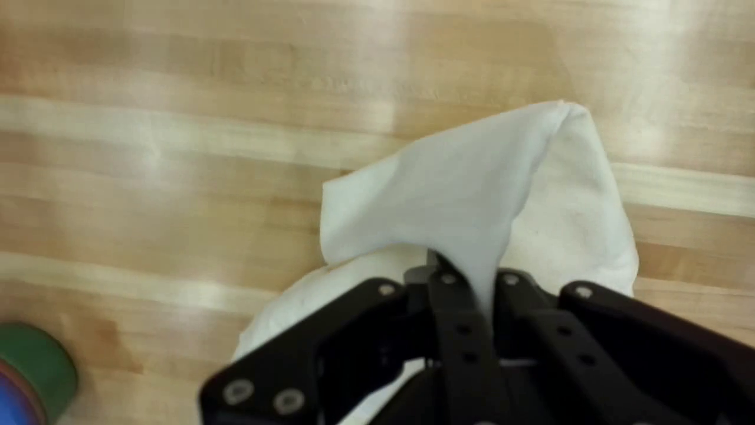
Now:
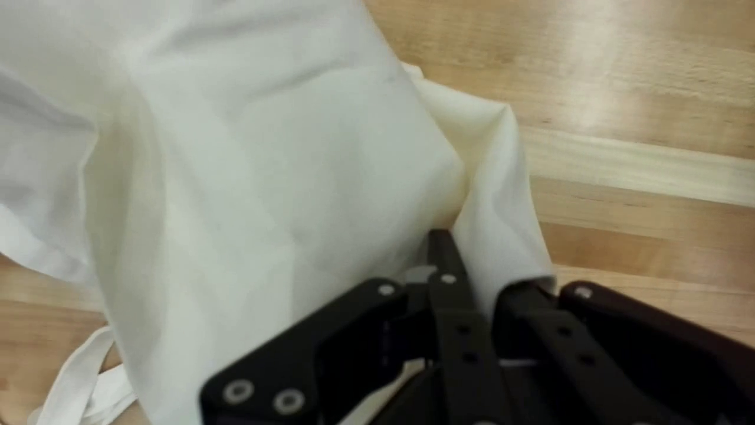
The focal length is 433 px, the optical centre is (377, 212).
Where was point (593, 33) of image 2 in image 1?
[610, 81]
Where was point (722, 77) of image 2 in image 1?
[726, 111]
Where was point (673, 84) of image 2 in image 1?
[682, 118]
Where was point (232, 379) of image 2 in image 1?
on the gripper
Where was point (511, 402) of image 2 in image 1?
on the gripper
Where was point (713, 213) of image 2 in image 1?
[729, 225]
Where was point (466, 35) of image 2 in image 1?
[506, 86]
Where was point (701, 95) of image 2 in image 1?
[708, 126]
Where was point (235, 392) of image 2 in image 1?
on the gripper
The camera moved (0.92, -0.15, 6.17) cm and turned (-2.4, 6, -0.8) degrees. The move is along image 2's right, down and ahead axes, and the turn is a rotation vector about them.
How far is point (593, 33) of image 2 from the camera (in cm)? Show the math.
In image 1: (610, 81)
Lens distortion: small
With the camera's turn undone = (610, 81) rotated by (2.4, -6, 0.8) degrees = (559, 71)
Parallax in y = 71 - 33 = 38 px
Pixels from centre = 71 - 212 = -141 px
Depth = (focal length * move down - pixels from centre * move ahead) / parallax = (433 * (-0.15) - (-141) * 6.17) / 38 = (-64.95 - (-869.97)) / 38 = 805.02 / 38 = 21.2 cm
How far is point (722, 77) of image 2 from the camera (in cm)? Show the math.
In image 1: (726, 111)
Lens distortion: small
With the camera's turn undone = (726, 111) rotated by (2.4, -6, 0.8) degrees = (661, 104)
Parallax in x = 661 - 722 = -61 px
Pixels from centre = 661 - 377 = 284 px
Depth = (focal length * move right - pixels from centre * move ahead) / parallax = (433 * 0.92 - 284 * 6.17) / (-61) = (398.36 - 1752.28) / (-61) = -1353.92 / (-61) = 22.2 cm
